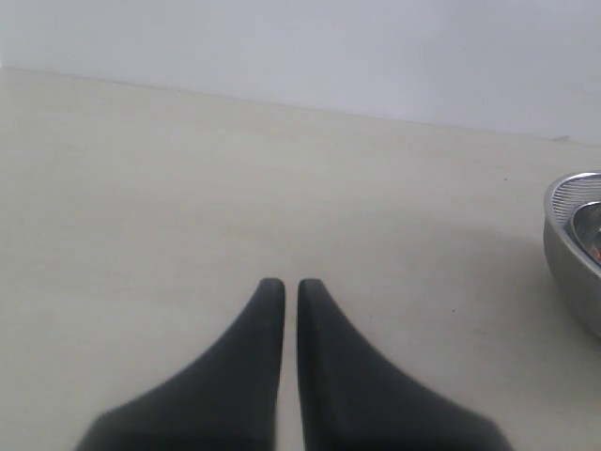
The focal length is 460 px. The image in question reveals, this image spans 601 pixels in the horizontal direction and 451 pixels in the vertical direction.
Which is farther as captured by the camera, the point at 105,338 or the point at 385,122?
the point at 385,122

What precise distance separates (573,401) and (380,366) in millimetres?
286

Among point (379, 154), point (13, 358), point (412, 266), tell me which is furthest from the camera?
point (379, 154)

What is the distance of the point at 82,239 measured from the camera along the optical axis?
14.60 inches

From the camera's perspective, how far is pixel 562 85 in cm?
58.7

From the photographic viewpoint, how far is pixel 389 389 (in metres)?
0.07

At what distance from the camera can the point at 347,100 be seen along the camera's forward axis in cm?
62.6

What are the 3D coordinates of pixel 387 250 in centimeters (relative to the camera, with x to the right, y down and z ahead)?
(7.6, 4.0, 39.8)

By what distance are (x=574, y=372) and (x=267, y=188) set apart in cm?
29.2

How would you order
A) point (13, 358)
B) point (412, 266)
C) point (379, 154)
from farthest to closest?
point (379, 154) > point (412, 266) > point (13, 358)

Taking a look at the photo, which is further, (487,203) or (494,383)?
(487,203)

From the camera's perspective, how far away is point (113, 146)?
49.8cm

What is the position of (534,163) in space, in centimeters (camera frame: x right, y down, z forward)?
(28.7, -4.9, 56.7)

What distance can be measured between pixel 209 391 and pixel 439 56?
0.59 m

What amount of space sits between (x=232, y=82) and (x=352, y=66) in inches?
6.40

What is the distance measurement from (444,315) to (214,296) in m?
0.17

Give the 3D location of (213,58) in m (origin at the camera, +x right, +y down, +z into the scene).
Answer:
(-0.112, -0.192, 0.611)

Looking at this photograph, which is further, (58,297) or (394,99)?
(394,99)

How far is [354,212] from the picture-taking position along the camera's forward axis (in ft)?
1.45

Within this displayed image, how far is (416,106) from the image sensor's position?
2.041 feet

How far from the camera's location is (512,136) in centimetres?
63.1

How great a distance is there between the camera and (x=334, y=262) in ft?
1.24

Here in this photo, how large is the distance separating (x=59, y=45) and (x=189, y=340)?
19.86 inches
